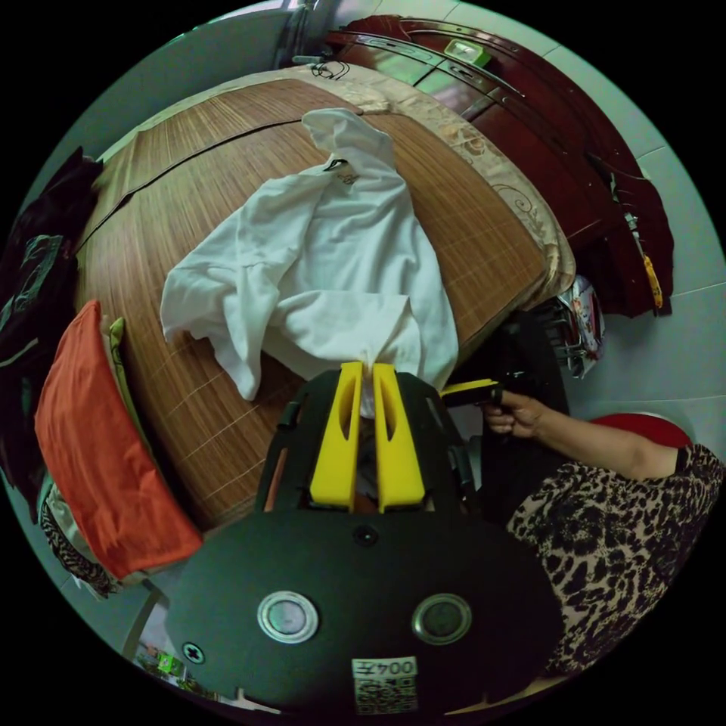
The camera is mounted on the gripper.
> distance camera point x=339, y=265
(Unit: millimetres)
398 millimeters
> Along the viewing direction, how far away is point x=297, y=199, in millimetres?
356 millimeters
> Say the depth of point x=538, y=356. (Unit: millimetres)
502 millimeters
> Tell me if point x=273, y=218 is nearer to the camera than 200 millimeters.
no
